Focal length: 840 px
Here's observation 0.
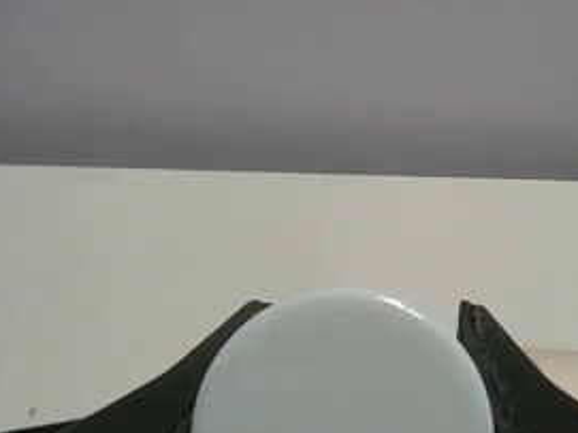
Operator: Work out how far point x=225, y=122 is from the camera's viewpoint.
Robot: 72.6 cm
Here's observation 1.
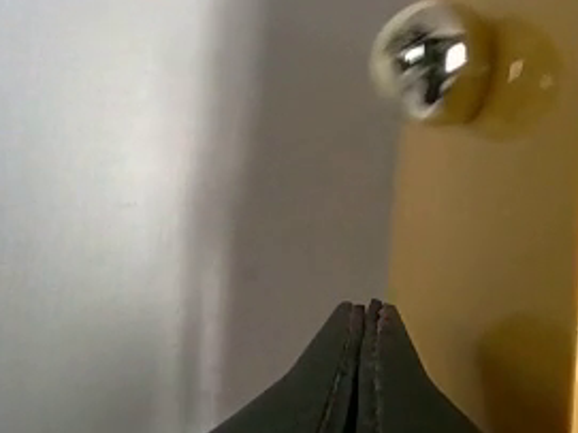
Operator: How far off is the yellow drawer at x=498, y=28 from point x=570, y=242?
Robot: 4.6 cm
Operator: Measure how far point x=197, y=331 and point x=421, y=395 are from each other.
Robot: 17.8 cm
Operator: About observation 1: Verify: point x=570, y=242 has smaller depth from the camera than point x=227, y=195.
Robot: yes
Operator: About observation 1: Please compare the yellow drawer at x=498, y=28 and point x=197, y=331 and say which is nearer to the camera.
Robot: the yellow drawer at x=498, y=28
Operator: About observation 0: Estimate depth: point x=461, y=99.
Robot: 71.3 cm
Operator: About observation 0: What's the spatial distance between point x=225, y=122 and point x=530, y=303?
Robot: 30.3 cm
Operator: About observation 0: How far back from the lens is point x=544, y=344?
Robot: 54.9 cm
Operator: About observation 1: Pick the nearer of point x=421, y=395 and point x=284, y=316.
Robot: point x=421, y=395
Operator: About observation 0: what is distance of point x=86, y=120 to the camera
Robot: 72.4 cm
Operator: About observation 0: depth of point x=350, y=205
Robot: 66.7 cm
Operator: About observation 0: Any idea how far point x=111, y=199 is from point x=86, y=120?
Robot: 9.4 cm
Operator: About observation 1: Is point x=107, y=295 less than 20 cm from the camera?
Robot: no
